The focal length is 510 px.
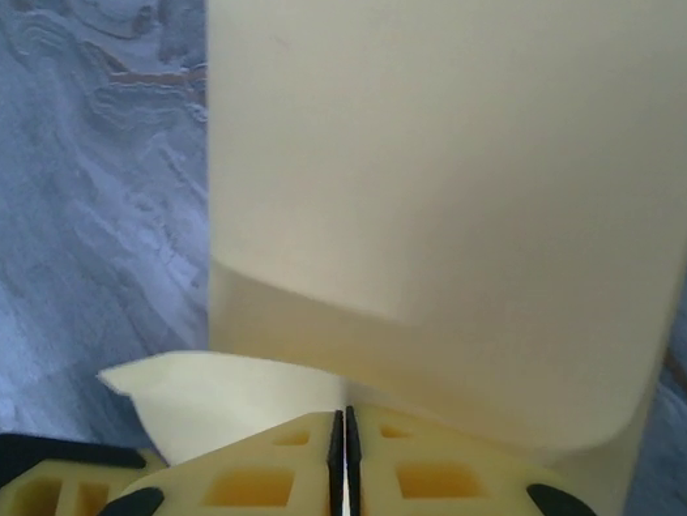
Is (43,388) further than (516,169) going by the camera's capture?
Yes

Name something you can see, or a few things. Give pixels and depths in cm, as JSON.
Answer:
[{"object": "paper", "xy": [443, 161], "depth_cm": 8.6}]

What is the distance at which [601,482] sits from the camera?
8.2 cm

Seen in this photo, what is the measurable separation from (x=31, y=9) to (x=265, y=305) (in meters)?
0.123

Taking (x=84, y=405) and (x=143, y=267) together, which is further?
(x=84, y=405)

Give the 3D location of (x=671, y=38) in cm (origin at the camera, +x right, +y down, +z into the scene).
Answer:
(4.2, -2.8, 6.4)

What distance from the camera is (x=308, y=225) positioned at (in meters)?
0.106

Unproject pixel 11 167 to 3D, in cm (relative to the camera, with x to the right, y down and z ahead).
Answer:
(-12.2, -3.3, 18.4)

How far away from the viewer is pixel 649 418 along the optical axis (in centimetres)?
7.6

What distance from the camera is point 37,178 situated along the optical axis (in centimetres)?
17.3

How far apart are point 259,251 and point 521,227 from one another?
2.34 inches

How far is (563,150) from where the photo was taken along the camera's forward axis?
0.075 m

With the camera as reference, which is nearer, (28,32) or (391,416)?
(391,416)

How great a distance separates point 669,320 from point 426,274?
0.123ft

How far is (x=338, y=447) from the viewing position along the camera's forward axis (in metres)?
0.083

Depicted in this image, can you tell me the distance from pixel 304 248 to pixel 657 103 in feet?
0.221

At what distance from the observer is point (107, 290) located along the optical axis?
0.160 metres

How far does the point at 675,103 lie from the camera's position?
0.215ft
